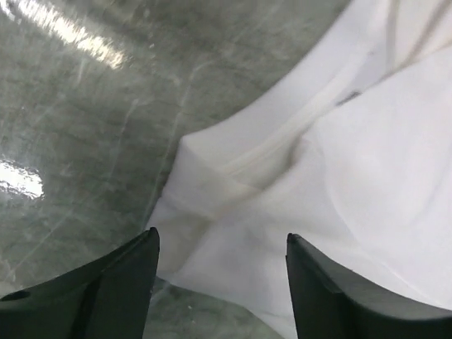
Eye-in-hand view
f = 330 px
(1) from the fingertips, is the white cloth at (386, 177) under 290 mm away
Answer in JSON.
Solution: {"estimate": true}
